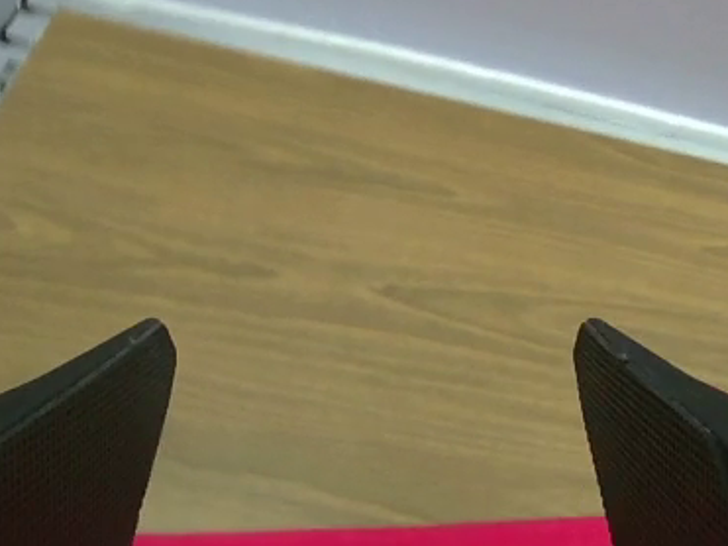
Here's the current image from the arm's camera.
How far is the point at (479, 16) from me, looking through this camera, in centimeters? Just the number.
46.2

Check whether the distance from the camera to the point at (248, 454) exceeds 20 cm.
Yep.

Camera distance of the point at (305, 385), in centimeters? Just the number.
37.5

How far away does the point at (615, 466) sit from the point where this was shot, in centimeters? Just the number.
12.5

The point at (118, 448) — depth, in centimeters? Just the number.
12.6

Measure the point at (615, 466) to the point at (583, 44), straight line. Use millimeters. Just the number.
392

